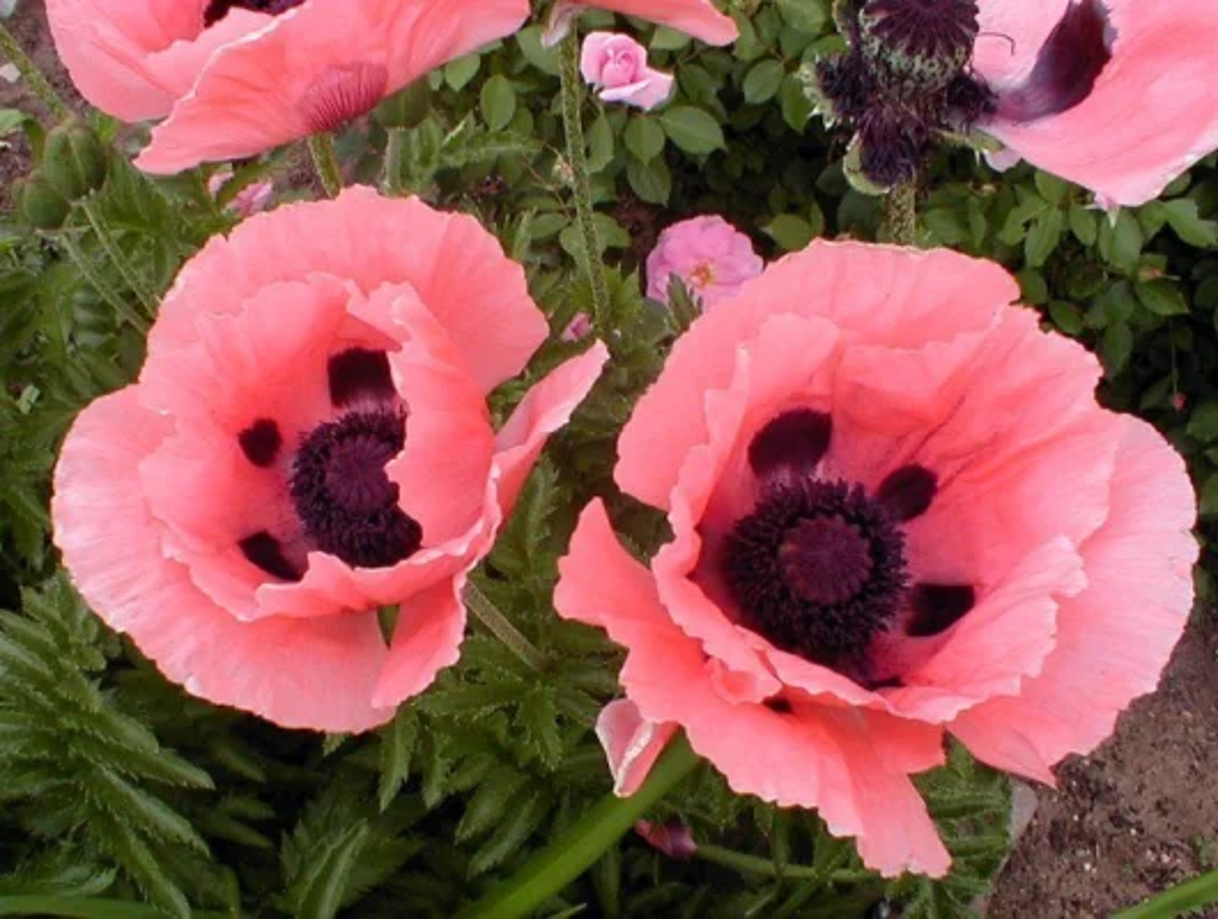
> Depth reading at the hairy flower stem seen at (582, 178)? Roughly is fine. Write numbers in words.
Sixty-three centimetres
